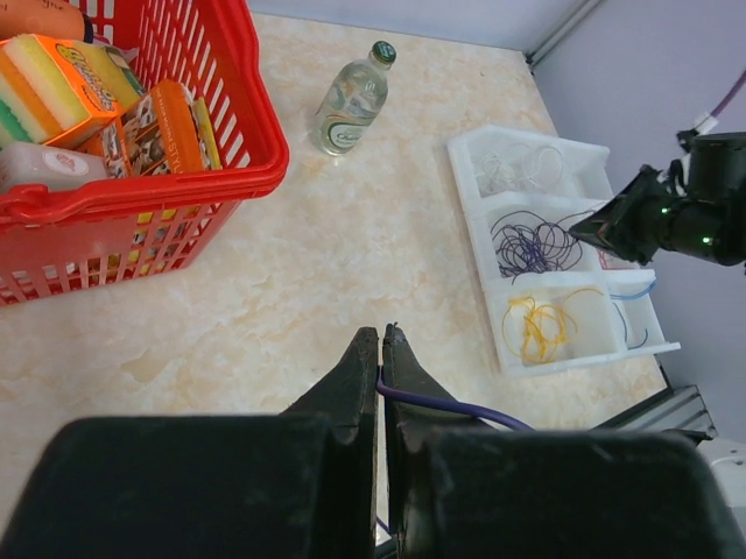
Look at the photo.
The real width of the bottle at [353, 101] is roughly 6.3 cm.
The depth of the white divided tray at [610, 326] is 64.7 cm.
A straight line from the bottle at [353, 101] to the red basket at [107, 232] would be 32.3 cm long.
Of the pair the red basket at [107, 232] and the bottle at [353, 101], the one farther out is the bottle.
